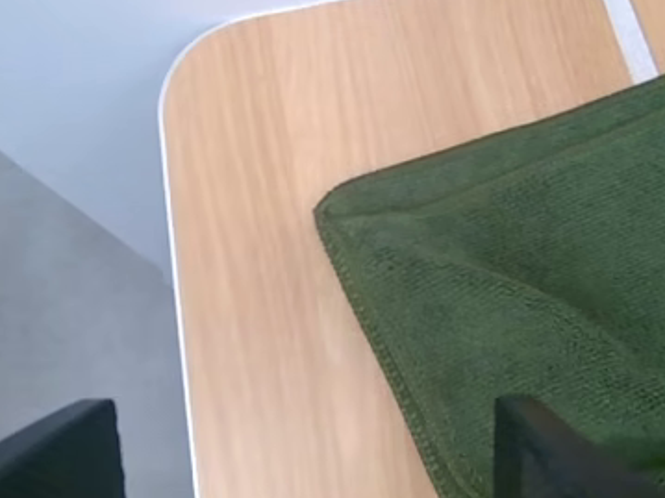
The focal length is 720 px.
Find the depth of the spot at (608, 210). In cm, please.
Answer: That's 29.2 cm.
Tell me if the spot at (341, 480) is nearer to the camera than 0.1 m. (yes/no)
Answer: No
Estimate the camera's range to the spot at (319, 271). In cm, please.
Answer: 30.5 cm from the camera.
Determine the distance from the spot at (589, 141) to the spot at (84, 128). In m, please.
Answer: Looks like 0.280 m.
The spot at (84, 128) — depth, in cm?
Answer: Around 42.1 cm.
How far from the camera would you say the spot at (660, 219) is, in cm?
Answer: 28.7 cm, roughly.
